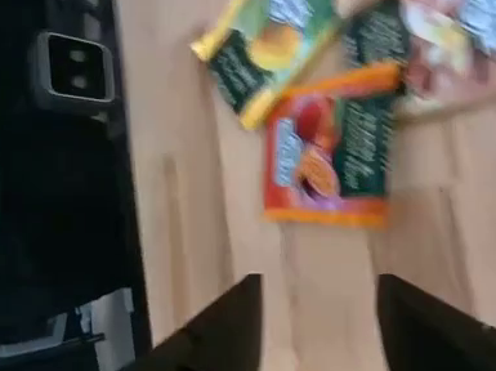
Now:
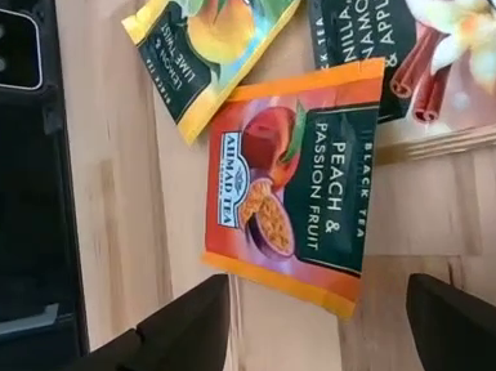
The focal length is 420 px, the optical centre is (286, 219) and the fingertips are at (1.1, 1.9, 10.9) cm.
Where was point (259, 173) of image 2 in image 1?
[309, 143]
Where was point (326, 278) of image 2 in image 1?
[360, 207]
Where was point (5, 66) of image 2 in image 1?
[86, 83]
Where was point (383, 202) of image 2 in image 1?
[400, 152]
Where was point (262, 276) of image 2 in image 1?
[311, 216]
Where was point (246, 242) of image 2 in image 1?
[300, 194]
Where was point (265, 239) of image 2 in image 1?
[315, 189]
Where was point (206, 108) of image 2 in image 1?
[265, 104]
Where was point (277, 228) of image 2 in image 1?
[325, 179]
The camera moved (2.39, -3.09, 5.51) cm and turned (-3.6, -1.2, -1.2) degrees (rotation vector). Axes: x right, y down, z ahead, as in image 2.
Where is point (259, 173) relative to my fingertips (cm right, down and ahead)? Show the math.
In image 1: (309, 143)
Lens distortion: small
Without the rotation = (309, 143) rotated by (3.6, 1.2, 1.2) degrees = (320, 116)
Disparity in x = 320 − 259 = 61 px
Pixels from centre = 320 − 286 = 34 px
Depth = (focal length × move right − pixels from centre × move ahead) / disparity = (420 × 2.39 − 34 × 5.51) / 61 = (1003.8 − 187.34) / 61 = 816.46 / 61 = 13.4 cm
Right of the camera = (x − centre x) × depth / focal length = (259 − 286) × 13.4 / 420 = -0.9 cm
Down from the camera = (y − centre y) × depth / focal length = (173 − 219) × 13.4 / 420 = -1.5 cm
Offset = (right, down, depth) − fingertips = (-0.9, -1.5, 13.4) − (1.1, 1.9, 10.9) = (-2.0, -3.4, 2.5) cm
Would closing now pinch that exact spot? no
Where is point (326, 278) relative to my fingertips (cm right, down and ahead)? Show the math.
In image 1: (360, 207)
Lens distortion: small
Without the rotation = (360, 207) rotated by (3.6, 1.2, 1.2) degrees = (370, 182)
Disparity in y = 182 − 278 = -96 px
Pixels from centre = 182 − 219 = -37 px
Depth = (focal length × move down − pixels from centre × move ahead) / disparity = (420 × (-3.09) − (-37) × 5.51) / (-96) = (-1297.8 − (-203.87)) / (-96) = -1093.93 / (-96) = 11.4 cm
Right of the camera = (x − centre x) × depth / focal length = (326 − 286) × 11.4 / 420 = 1.1 cm
Down from the camera = (y − centre y) × depth / focal length = (278 − 219) × 11.4 / 420 = 1.6 cm
Offset = (right, down, depth) − fingertips = (1.1, 1.6, 11.4) − (1.1, 1.9, 10.9) = (0.0, -0.3, 0.5) cm
Would closing now pinch that exact spot? maybe
